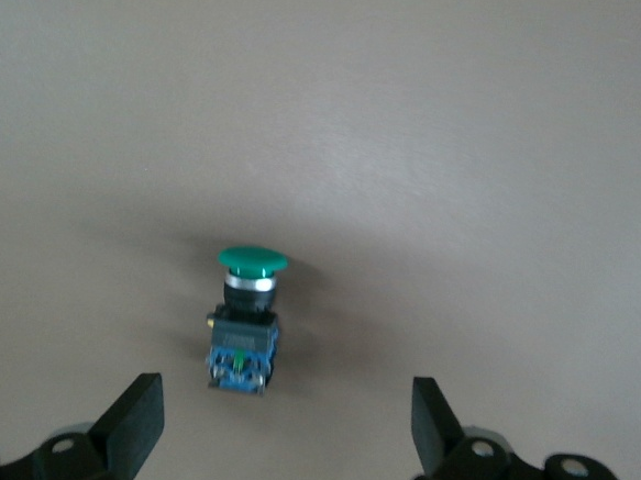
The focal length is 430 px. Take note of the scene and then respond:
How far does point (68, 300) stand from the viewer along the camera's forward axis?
10.53 inches

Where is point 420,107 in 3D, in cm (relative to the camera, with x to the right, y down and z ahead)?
(5.9, -7.9, 25.1)

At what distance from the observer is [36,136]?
259 mm

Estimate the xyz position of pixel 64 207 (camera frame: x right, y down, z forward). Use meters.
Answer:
(-0.159, -0.021, 0.262)

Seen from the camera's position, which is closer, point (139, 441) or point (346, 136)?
point (139, 441)

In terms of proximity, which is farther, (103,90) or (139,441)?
(103,90)

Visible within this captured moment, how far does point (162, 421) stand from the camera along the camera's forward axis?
15.1 centimetres

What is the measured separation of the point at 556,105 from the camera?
0.249 m

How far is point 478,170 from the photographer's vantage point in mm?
253

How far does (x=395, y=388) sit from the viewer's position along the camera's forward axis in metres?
0.267

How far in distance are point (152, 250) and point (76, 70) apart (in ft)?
0.390

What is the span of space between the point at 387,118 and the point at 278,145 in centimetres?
6.7

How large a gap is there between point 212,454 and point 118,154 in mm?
199

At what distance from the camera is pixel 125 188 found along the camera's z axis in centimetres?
26.0

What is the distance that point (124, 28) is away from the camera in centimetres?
25.2

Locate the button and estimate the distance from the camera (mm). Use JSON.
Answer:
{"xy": [245, 319], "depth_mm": 238}

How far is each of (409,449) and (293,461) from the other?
0.074 meters
